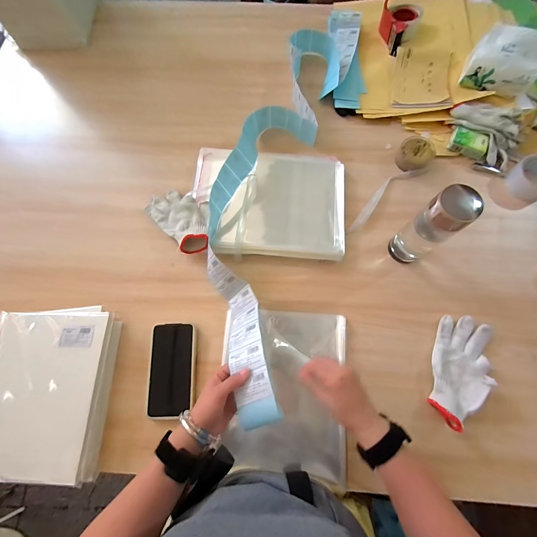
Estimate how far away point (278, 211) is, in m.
0.572
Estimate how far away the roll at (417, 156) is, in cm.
62.0
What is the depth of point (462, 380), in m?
0.462
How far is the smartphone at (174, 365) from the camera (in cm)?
49.6
